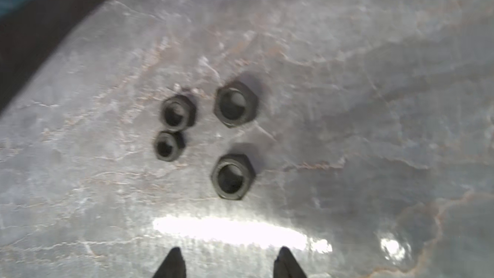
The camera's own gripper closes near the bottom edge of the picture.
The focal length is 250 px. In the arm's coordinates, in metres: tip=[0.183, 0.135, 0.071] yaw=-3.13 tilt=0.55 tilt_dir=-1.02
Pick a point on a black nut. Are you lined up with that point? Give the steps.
Black nut: at (233, 173)
Going straight down, the gripper lands at: (255, 212)
Gap right in the image ≈ -0.013 m
Gap up in the image ≈ 0.022 m
Image right, in the arm's axes = (cos(yaw), sin(yaw)) = (cos(-3.13), sin(-3.13)) = (-1.000, -0.012)
Image up, in the arm's axes = (-sin(yaw), cos(yaw)) = (0.012, -1.000)
Move = gap right · image right + gap up · image up = -0.013 · (-1.000, -0.012) + 0.022 · (0.012, -1.000) = (0.013, -0.022) m
New position = tip + move = (0.183, 0.135) + (0.013, -0.022) = (0.196, 0.113) m
Distance to move = √(0.013² + (-0.022)²) = 0.026 m
Lined up (within 0.02 m)? 0.026 ≥ 0.02, so no
